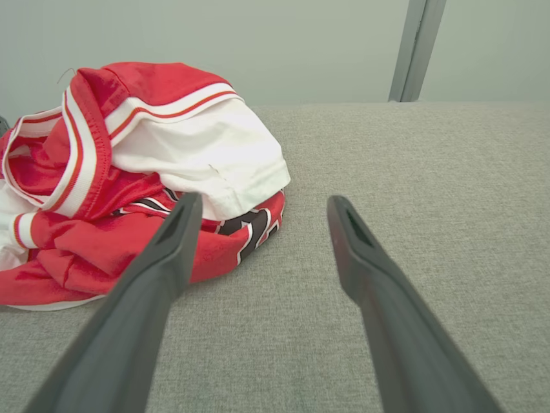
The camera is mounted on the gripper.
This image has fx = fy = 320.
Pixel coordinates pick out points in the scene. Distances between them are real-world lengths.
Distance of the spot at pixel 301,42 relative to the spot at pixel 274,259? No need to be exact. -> Approximately 564 mm
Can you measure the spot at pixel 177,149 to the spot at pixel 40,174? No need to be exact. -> Approximately 115 mm
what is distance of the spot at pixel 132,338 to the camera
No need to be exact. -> Approximately 63 mm
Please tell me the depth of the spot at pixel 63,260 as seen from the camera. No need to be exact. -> Approximately 174 mm
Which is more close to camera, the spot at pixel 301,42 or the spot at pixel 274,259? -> The spot at pixel 274,259
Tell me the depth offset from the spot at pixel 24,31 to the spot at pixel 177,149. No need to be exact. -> Approximately -361 mm
